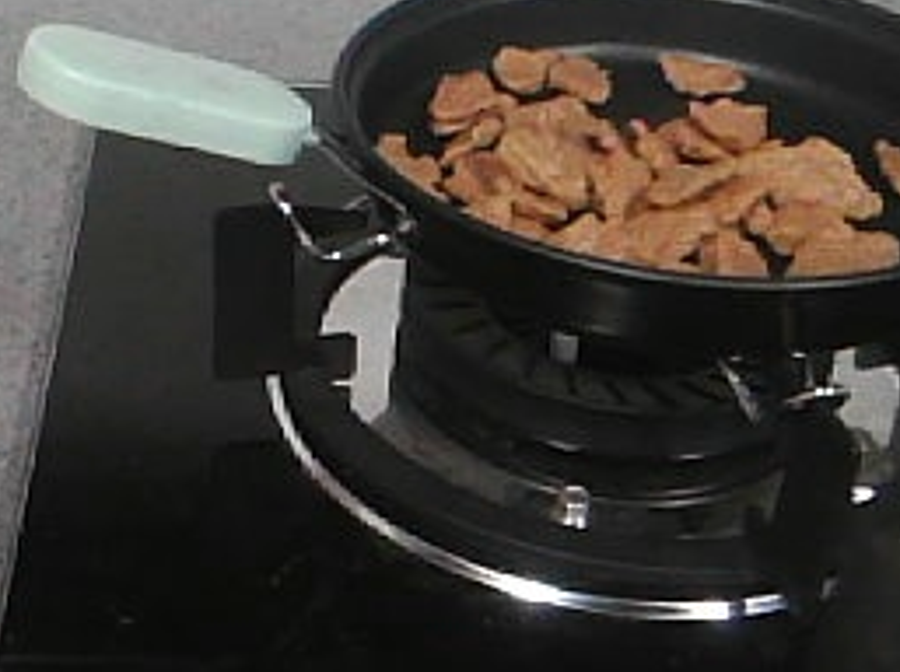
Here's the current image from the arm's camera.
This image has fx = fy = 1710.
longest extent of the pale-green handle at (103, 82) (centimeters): 6.3
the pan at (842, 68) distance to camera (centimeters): 45.0
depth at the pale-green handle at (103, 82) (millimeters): 347
